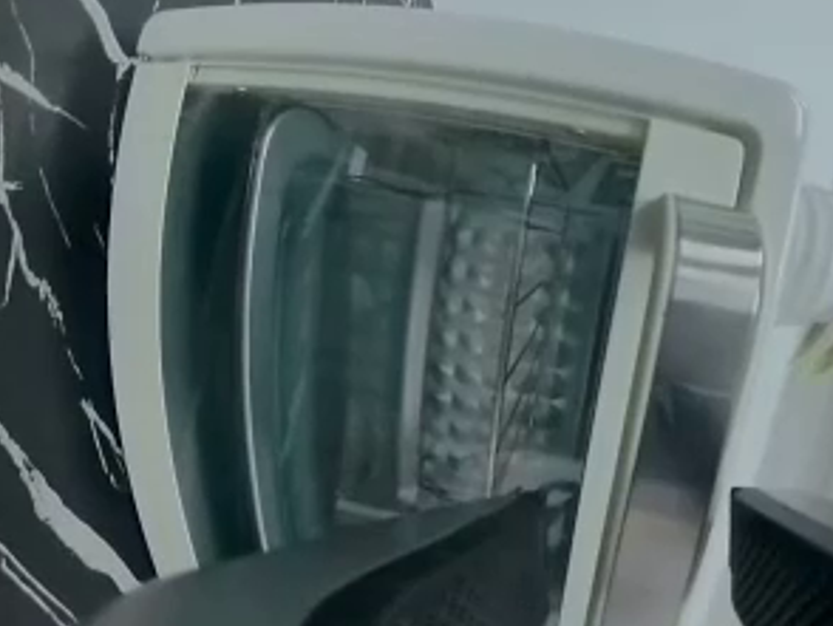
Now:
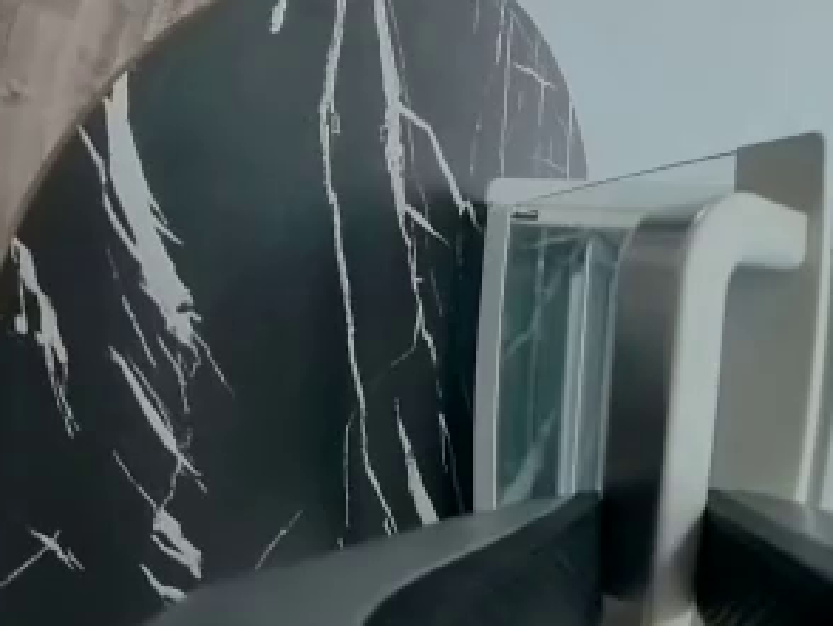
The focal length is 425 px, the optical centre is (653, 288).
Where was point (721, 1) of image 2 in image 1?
out of view
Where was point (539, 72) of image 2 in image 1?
out of view
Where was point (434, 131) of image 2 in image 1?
out of view
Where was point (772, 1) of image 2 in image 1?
out of view
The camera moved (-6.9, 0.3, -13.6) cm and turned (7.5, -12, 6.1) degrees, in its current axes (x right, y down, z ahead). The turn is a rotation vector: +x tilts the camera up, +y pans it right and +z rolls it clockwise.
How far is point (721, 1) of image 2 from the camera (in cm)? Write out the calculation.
In image 1: out of view, so can't triangulate
Depth by eye ≈ 76.1 cm
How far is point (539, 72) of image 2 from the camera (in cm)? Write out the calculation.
In image 1: out of view, so can't triangulate
Depth by eye ≈ 39.7 cm
